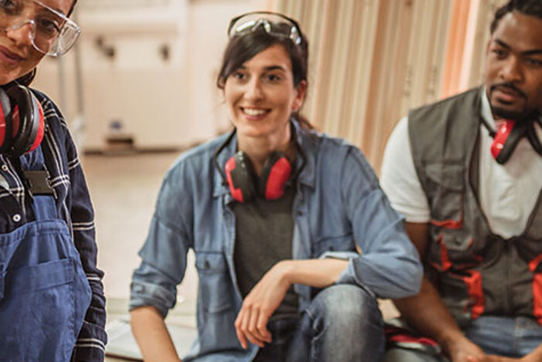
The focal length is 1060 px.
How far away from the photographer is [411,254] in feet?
8.08

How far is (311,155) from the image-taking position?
258 cm

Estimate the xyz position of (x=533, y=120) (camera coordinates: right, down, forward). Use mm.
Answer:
(665, -155, 2666)

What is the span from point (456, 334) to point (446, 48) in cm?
140

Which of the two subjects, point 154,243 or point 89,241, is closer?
point 89,241

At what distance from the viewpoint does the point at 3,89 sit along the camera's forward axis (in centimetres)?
161

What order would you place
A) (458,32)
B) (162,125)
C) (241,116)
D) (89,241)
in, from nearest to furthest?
1. (89,241)
2. (241,116)
3. (458,32)
4. (162,125)

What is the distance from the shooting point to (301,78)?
2.57 metres

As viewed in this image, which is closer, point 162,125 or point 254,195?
point 254,195

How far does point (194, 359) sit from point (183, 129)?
4827 mm

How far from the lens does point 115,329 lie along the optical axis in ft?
10.6

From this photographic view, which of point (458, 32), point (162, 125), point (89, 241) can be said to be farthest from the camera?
point (162, 125)

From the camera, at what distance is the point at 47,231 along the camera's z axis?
1.64 meters

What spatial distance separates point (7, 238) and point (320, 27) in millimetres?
2189

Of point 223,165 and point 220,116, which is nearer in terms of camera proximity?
point 223,165

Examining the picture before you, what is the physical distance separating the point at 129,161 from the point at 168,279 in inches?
188

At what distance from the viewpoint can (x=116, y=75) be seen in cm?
718

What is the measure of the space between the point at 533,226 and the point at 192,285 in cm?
208

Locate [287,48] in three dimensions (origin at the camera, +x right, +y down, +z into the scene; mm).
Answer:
(39, -315, 2511)

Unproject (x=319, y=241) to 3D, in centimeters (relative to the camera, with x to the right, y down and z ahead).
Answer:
(12, 15, 257)

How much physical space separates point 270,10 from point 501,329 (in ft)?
5.09

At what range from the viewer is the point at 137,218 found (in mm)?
5904

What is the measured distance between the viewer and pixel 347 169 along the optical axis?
8.44 feet
